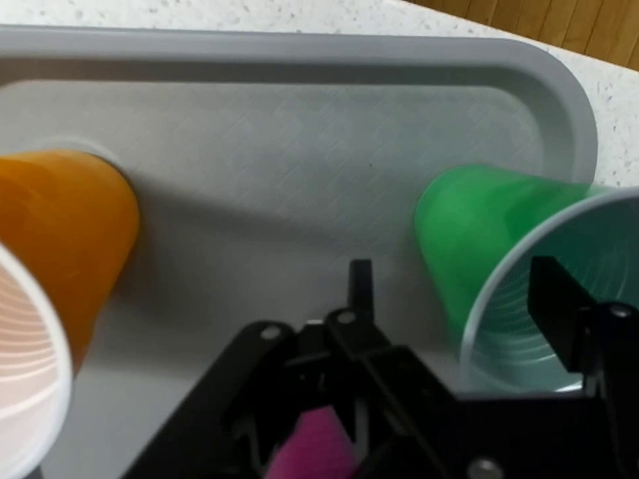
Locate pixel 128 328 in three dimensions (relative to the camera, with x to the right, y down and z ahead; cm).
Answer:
(-9.5, 4.4, 25.4)

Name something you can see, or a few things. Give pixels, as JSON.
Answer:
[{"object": "green cup", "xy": [479, 219]}]

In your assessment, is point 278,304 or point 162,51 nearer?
point 162,51

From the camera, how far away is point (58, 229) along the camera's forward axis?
5.65 inches

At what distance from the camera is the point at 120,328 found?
25.4 cm

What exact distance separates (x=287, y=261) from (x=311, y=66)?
0.094m

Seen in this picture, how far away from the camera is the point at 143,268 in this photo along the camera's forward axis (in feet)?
0.799

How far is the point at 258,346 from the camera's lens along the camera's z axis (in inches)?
4.42

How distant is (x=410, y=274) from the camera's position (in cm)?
25.3

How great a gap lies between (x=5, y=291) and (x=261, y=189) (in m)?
0.112

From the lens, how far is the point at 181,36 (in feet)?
0.650

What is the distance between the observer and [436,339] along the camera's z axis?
0.879 ft

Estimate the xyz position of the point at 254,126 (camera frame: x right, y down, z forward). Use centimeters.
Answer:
(-2.9, -5.1, 22.3)

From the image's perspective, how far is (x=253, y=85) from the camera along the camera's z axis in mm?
217

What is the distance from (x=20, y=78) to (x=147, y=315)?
11.8 cm

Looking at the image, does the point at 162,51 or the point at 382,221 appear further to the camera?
the point at 382,221

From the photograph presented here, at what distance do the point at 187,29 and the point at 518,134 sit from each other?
0.159 m

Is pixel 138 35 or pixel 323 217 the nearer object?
pixel 138 35
